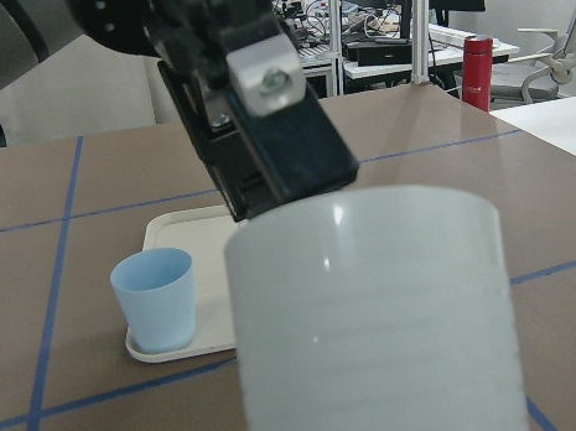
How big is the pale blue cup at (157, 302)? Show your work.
Actual span ≈ 10.1 cm
Edges: (147, 250), (167, 351)
Span in pixels = sqrt((167 - 147)^2 + (351 - 250)^2) = 103 px
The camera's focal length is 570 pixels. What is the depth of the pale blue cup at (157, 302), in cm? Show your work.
Distance = focal length * actual span / span in pixels = 570 * 10.1 / 103 = 55.9 cm
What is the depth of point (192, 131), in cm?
29.0
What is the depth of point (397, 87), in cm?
139.7
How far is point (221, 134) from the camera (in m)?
0.28
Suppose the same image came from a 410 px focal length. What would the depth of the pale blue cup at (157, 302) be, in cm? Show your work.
Distance = focal length * actual span / span in pixels = 410 * 10.1 / 103 = 40.2 cm
